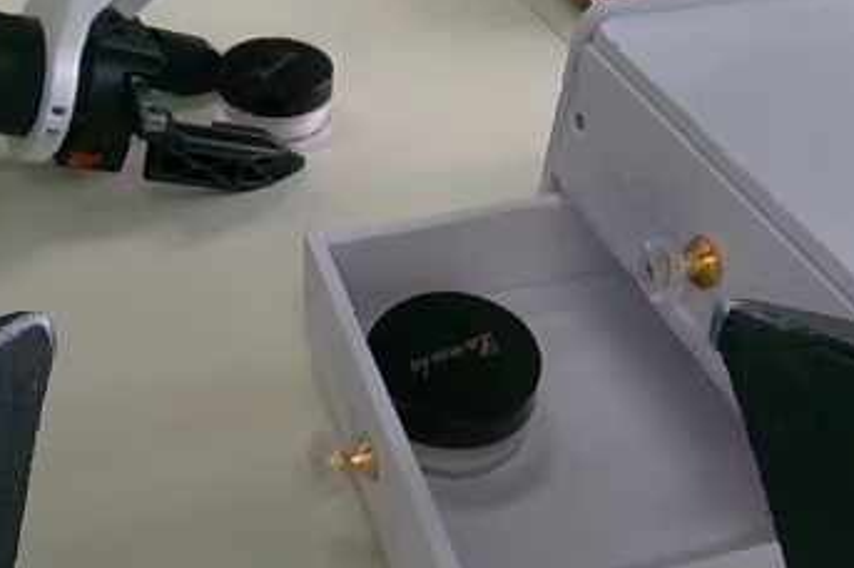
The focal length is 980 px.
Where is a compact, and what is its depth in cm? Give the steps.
Pixel: (459, 359)
Endpoints: (429, 295), (504, 461)
Apparent span = √((504 − 429)² + (461 − 295)²) = 182 px
Actual span ≈ 5.7 cm
Depth = focal length × actual span / apparent span = 980 × 5.7 / 182 = 30.7 cm
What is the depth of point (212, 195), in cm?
42.3
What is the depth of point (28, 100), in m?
0.373
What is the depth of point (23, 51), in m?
0.368
